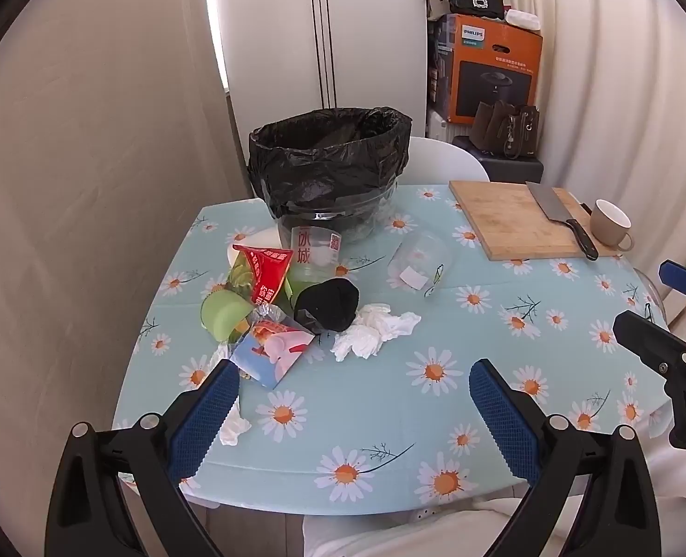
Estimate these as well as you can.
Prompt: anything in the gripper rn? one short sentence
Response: No, the jaws are open and empty.

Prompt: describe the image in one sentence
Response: Wrappers, plastic cups and crumpled tissues are piled near a bin lined with a black bag, with a cleaver on a wooden board and a mug off to the right.

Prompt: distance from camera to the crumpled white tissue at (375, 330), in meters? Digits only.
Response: 0.329

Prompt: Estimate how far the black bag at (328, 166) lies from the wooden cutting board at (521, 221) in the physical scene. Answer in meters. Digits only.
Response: 0.396

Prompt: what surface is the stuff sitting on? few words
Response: table with a light blue daisy-print cloth

